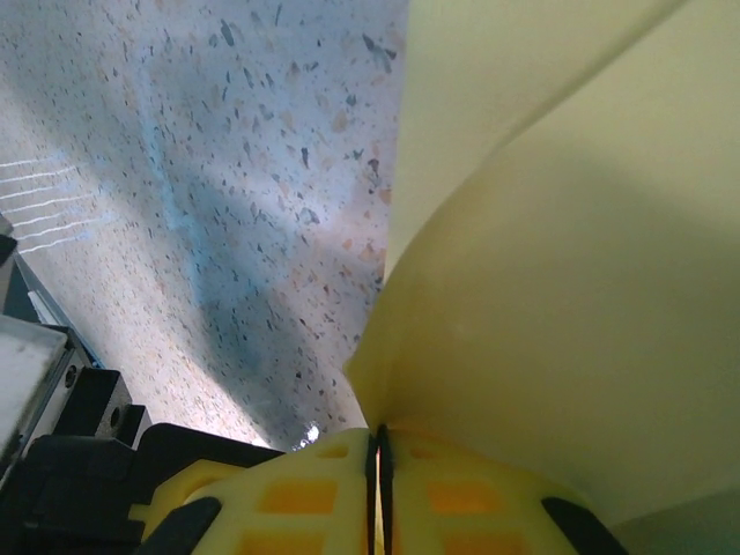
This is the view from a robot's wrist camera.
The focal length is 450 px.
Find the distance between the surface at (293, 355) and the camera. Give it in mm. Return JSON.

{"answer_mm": 118}

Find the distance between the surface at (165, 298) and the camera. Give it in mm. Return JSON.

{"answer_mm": 180}

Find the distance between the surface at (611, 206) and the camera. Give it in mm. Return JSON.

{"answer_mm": 49}

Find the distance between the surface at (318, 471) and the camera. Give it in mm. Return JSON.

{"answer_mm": 69}

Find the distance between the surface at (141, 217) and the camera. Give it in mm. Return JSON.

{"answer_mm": 164}

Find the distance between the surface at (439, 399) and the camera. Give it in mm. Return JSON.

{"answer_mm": 78}

